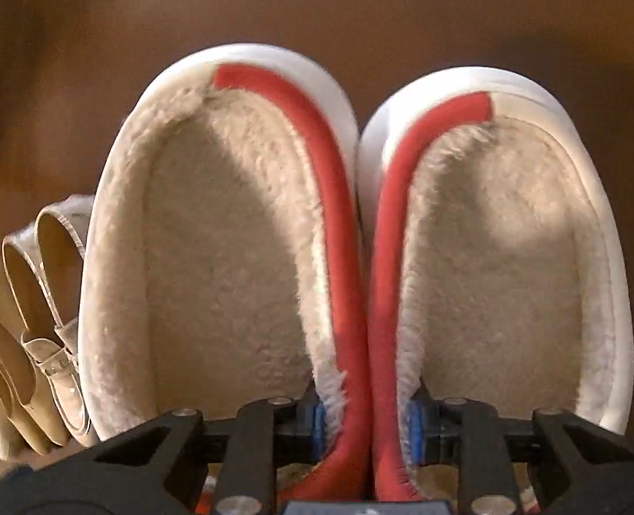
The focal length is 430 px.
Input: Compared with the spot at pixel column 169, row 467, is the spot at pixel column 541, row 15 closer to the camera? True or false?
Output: False
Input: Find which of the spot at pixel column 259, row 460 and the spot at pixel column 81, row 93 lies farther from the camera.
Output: I'd go with the spot at pixel column 81, row 93.
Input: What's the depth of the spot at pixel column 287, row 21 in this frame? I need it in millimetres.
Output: Roughly 237 millimetres from the viewpoint.
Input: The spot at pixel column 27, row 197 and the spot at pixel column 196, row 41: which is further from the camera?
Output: Farther: the spot at pixel column 27, row 197
